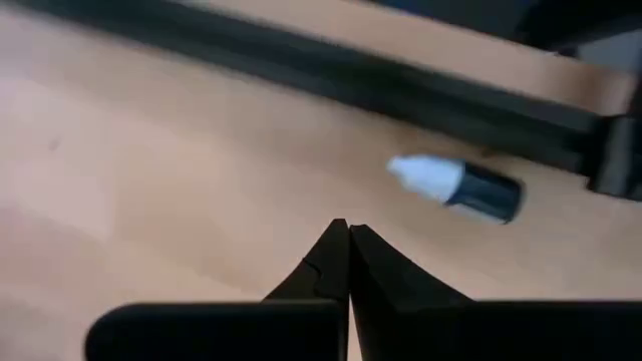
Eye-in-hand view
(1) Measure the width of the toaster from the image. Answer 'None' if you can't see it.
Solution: None
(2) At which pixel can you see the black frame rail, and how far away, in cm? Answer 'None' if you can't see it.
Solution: (402, 85), 11.6 centimetres
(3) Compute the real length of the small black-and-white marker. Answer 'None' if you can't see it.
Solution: 5.0 centimetres.
